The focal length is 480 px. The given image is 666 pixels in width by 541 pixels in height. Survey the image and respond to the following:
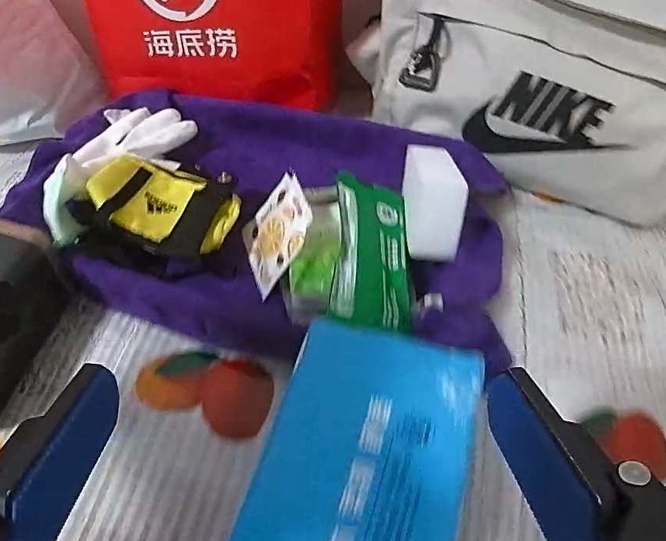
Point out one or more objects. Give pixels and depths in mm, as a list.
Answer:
- blue box (357, 502): 172 mm
- green packet (368, 253): 291 mm
- purple towel (294, 144): 410 mm
- white sponge block (438, 191): 280 mm

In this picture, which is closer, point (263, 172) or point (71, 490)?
point (71, 490)

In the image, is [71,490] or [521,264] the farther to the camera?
[521,264]

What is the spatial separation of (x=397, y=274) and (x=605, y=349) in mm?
154

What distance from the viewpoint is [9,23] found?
13.10 inches

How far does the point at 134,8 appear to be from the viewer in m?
0.359

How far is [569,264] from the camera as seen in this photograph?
0.332 metres

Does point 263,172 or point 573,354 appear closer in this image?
point 573,354

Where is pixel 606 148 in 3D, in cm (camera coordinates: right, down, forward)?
(21.9, -9.3, 32.7)

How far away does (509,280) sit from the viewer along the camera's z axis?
0.321 m

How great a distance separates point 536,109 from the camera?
33.3 cm

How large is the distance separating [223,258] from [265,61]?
0.591ft

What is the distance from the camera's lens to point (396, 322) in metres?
0.272

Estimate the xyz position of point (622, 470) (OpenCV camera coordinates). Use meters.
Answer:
(0.054, 0.038, 0.072)

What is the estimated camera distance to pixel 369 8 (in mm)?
439

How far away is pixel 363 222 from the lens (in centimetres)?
30.6

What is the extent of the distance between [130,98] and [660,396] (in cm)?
51.5

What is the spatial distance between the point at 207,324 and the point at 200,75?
254 mm
